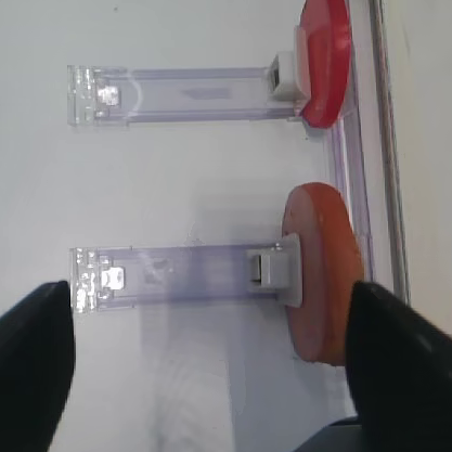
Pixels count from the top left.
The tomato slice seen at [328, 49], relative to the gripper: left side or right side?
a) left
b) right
b
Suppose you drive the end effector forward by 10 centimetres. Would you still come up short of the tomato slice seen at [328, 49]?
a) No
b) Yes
b
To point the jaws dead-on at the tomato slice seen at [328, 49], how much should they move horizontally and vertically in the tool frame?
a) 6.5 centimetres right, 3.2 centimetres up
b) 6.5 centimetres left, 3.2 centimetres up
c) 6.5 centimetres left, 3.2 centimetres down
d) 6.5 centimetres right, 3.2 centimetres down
a
